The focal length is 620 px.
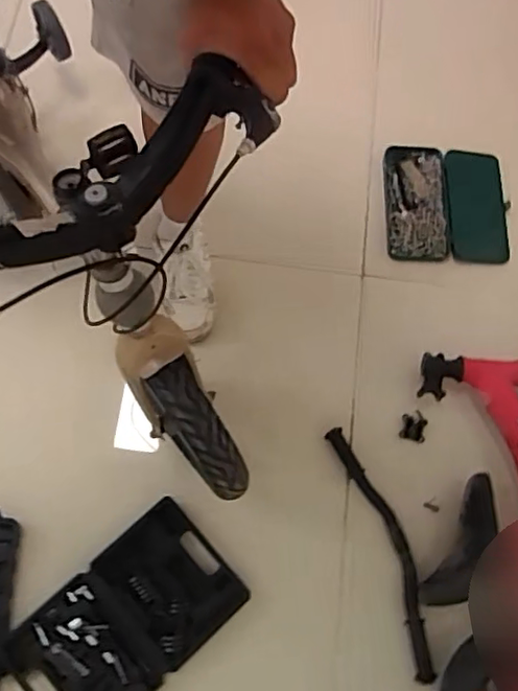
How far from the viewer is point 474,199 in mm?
1236

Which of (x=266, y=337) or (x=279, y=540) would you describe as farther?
(x=266, y=337)

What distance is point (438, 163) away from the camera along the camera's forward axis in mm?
1244

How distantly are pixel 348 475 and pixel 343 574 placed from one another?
161mm

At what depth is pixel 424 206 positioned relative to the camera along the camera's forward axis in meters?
1.22

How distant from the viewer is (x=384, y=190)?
1.24 m

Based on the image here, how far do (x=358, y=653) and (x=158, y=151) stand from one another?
0.83 metres

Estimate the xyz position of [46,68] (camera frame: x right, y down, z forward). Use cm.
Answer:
(-43.1, -56.4, 126.2)

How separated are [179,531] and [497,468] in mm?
544

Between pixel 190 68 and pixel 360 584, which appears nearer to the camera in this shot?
pixel 190 68

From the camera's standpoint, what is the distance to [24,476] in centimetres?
102.0

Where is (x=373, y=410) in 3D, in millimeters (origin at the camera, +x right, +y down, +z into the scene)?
(204, 113, 1105)

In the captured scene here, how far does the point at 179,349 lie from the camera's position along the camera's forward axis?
2.744 feet

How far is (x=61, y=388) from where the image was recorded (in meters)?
1.06

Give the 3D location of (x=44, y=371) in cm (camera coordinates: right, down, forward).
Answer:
(-36.4, 4.3, 106.6)

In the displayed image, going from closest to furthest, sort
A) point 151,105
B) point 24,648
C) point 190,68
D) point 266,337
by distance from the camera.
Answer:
1. point 190,68
2. point 151,105
3. point 24,648
4. point 266,337

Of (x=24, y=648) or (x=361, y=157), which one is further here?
(x=361, y=157)

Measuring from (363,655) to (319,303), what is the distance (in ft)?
1.99

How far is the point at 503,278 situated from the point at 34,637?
1.05 m

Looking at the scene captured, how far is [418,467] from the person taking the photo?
3.538 ft

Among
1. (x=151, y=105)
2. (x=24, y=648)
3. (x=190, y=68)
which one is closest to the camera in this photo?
(x=190, y=68)

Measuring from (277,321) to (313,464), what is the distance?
283 mm

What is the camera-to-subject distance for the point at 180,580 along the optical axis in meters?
1.00
